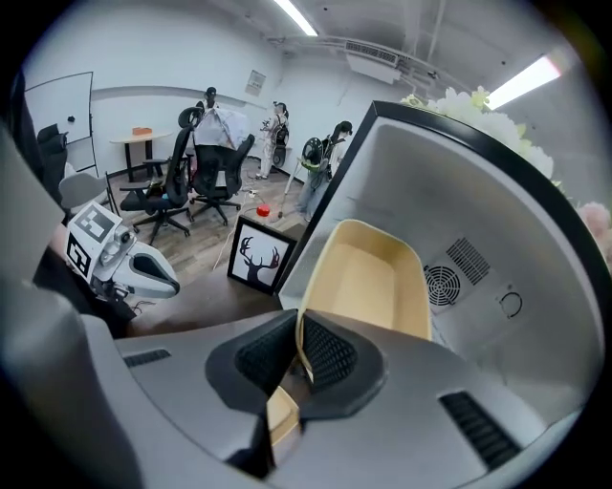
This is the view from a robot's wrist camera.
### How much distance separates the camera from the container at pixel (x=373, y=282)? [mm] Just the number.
158

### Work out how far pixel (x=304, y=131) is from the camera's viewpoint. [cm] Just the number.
289.8

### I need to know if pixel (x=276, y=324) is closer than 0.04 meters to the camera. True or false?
False

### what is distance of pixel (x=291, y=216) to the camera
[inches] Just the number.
90.3

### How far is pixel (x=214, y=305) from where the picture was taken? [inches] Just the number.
13.1

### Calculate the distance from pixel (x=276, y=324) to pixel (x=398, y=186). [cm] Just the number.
25.8

